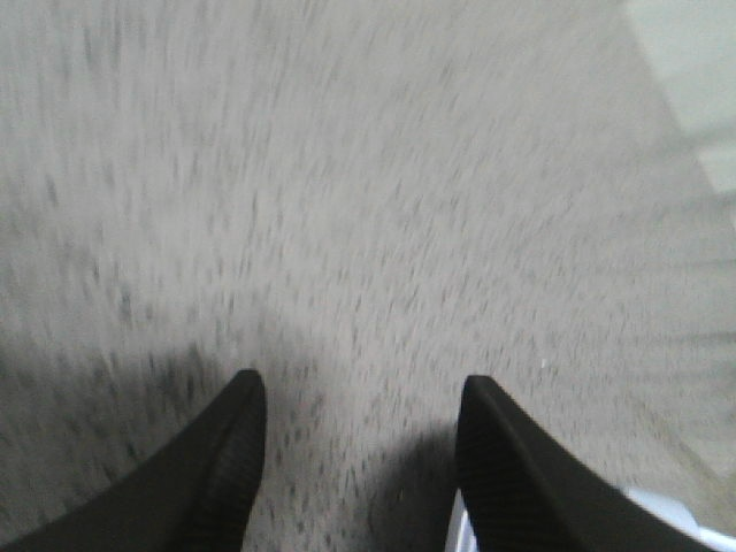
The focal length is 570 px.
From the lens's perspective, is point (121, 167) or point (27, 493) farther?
point (121, 167)

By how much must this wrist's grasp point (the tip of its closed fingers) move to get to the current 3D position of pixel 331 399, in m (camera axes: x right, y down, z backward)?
(-0.011, 0.012, -0.059)

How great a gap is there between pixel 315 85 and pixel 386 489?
13.6 cm

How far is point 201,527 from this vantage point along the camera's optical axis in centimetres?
6.9

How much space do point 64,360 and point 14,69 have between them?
0.065m

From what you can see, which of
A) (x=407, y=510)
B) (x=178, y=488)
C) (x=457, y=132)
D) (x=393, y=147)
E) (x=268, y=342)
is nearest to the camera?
(x=178, y=488)

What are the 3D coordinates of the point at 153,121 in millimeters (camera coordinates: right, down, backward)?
(-56, -34, -148)

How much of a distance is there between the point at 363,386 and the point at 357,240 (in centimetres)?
4.9

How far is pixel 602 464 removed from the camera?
0.970 ft

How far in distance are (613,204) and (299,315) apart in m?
0.278

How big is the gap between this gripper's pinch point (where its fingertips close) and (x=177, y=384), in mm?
53

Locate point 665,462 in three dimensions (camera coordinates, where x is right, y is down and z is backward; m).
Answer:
(0.184, 0.131, -0.356)

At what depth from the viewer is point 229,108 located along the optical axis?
6.55 inches

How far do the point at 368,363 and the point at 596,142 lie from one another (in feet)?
0.851

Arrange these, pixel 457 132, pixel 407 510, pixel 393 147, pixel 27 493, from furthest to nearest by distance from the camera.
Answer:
pixel 457 132
pixel 393 147
pixel 407 510
pixel 27 493

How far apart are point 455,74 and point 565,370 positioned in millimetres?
155

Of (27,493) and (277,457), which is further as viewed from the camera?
(277,457)

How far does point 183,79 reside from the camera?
15.7cm

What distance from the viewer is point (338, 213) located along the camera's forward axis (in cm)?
19.2

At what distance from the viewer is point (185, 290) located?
14.7cm

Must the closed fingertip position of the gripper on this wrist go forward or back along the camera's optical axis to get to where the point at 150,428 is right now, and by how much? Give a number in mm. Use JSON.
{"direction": "forward", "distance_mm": 18}

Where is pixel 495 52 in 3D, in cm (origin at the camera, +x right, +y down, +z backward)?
(6.4, -10.2, -29.1)

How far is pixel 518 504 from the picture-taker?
0.271ft

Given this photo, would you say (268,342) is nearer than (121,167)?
No

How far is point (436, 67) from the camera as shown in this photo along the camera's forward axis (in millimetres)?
250

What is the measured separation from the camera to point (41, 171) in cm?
12.7

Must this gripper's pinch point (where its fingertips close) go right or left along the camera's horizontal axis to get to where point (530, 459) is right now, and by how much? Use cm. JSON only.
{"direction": "right", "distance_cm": 2.4}
